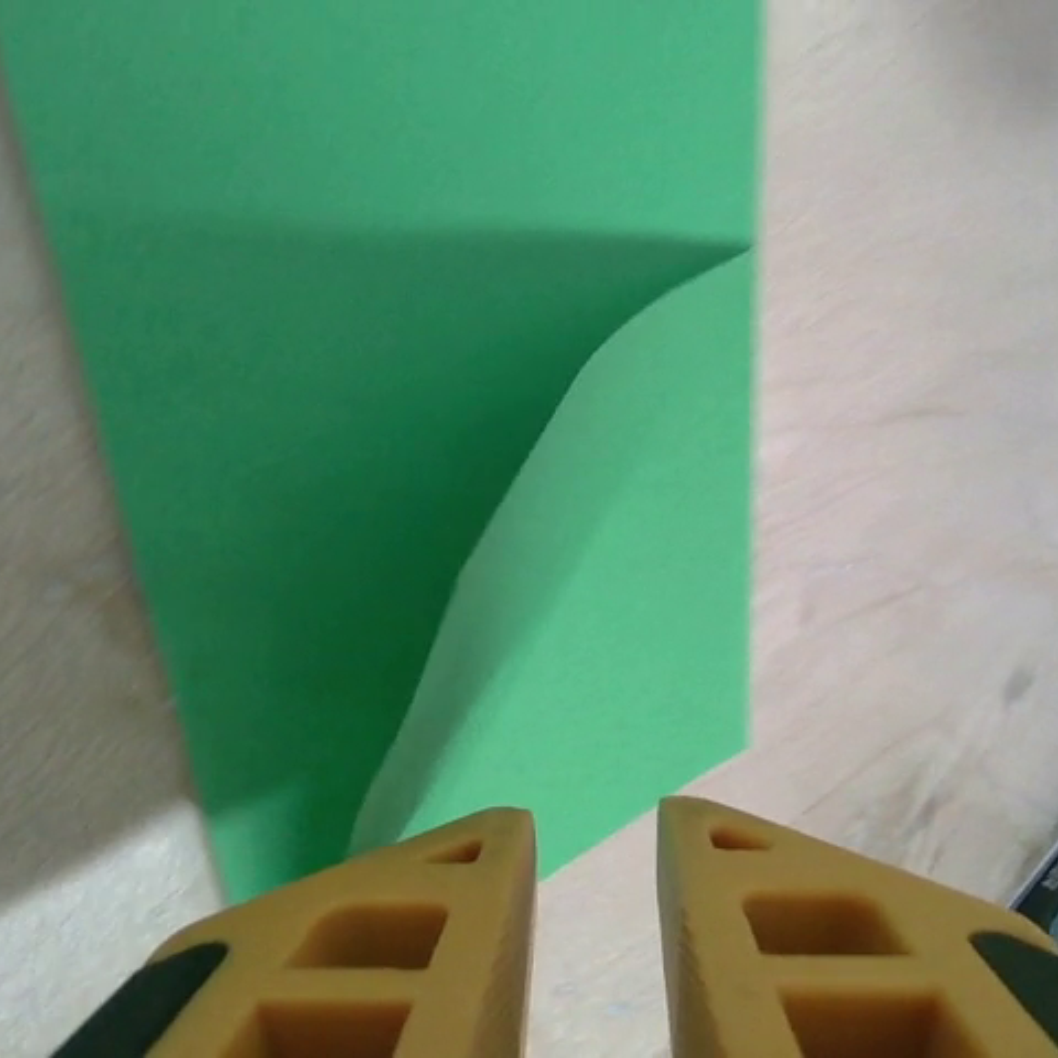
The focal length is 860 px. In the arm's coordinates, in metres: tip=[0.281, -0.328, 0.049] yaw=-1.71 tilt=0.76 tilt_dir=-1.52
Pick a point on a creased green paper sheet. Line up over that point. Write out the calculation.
Creased green paper sheet: pixel (353, 232)
Where the gripper would land: (423, 718)
Offset right in the image ≈ -0.006 m
Offset up in the image ≈ 0.063 m
Image right, in the arm's axes = (cos(yaw), sin(yaw)) = (cos(-1.71), sin(-1.71)) = (-0.139, -0.990)
Image up, in the arm's axes = (-sin(yaw), cos(yaw)) = (0.990, -0.139)
Move = offset right · image right + offset up · image up = -0.006 · (-0.139, -0.990) + 0.063 · (0.990, -0.139) = (0.063, -0.003) m
Target = tip + move = (0.281, -0.328) + (0.063, -0.003) = (0.344, -0.331) m
Length of the move = √(0.063² + (-0.003)²) = 0.063 m
Already lined up (within 0.02 m)? 0.063 ≥ 0.02, so no
